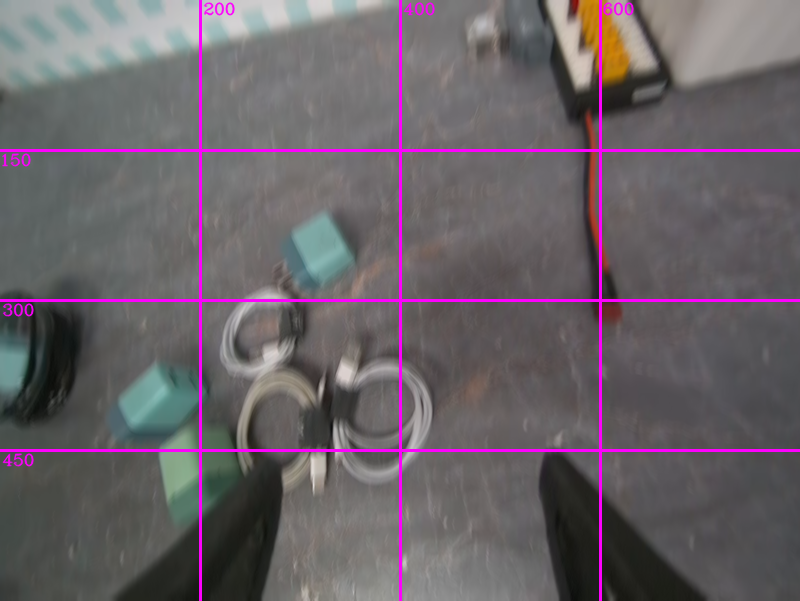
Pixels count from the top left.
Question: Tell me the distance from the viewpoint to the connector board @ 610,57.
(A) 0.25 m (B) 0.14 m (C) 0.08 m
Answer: A

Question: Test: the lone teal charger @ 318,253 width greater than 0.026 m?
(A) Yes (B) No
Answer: A

